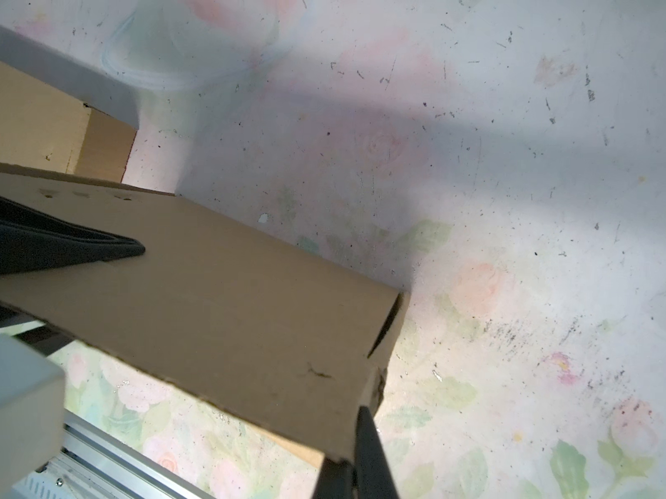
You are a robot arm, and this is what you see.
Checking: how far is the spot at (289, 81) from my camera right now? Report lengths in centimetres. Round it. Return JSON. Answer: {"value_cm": 30}
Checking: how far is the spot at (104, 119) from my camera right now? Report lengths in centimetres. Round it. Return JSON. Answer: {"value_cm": 33}
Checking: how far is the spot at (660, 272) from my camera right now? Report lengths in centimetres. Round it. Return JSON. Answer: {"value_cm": 21}
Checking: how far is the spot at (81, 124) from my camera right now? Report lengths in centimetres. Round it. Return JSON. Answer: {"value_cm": 31}
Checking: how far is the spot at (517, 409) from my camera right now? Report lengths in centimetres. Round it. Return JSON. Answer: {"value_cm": 24}
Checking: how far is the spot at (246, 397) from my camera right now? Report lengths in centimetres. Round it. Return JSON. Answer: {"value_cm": 8}
